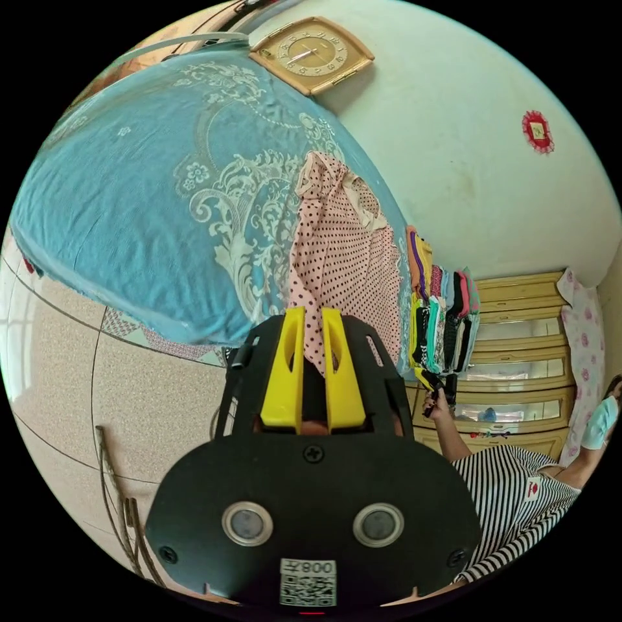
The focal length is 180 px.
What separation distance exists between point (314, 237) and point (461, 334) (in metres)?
1.33

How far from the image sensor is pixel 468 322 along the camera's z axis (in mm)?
1084

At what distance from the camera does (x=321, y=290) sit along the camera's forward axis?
39.0 centimetres

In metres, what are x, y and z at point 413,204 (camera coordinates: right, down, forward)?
(0.673, -0.748, 0.996)

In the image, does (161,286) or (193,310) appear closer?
(161,286)

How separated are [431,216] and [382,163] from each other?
55.4 cm

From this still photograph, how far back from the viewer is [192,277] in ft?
0.68

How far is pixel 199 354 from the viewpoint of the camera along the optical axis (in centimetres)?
67.9

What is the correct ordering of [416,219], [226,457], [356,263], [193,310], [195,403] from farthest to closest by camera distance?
[416,219] > [195,403] > [356,263] > [193,310] > [226,457]

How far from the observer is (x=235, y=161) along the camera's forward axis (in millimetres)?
250

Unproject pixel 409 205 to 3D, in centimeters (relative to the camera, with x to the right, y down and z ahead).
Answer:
(64.9, -74.2, 101.3)

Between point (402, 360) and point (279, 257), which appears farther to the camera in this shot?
point (402, 360)

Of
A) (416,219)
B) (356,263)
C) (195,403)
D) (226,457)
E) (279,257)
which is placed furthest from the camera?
(416,219)

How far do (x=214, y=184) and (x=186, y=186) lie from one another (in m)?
0.05

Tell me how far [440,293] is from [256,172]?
4.897 ft

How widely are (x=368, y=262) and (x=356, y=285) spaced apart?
0.425ft

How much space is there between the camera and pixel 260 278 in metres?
0.28

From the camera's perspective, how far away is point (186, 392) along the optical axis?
24.51 inches

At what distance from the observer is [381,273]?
0.65 m

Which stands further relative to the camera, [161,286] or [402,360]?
[402,360]

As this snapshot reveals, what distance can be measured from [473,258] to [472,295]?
41.1 centimetres

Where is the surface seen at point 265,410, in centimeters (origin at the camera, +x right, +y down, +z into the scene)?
(-1.9, 3.7, 6.3)

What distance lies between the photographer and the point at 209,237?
8.83 inches
